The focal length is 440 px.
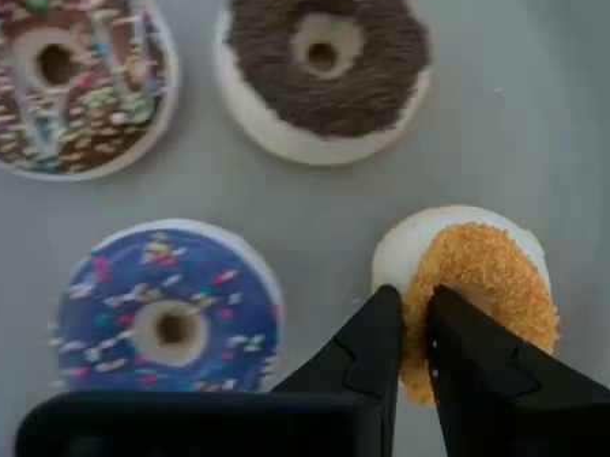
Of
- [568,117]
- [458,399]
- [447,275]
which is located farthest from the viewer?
[568,117]

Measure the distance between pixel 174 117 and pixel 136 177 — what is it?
0.02 meters

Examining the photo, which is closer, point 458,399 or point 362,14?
point 458,399

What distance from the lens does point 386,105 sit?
0.349ft

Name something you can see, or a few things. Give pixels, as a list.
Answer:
- purple sprinkled ring [169, 323]
- small orange donut [475, 294]
- chocolate sprinkled ring [46, 61]
- brown ring [323, 53]

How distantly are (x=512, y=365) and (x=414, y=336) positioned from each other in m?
0.03

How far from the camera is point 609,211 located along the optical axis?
0.12 m

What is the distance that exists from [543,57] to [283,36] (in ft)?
0.25

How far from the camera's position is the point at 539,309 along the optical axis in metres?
0.10

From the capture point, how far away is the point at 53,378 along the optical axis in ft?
0.37

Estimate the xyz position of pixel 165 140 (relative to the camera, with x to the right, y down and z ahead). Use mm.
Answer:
(-34, -22, 113)

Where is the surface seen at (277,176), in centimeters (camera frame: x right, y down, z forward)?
(-0.7, -1.4, 11.8)

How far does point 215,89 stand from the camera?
115 millimetres

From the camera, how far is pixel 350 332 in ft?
0.25

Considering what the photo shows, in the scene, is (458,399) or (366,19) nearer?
(458,399)

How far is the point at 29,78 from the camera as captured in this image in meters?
0.10

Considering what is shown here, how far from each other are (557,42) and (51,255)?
147mm

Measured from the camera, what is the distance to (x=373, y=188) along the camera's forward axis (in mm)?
122
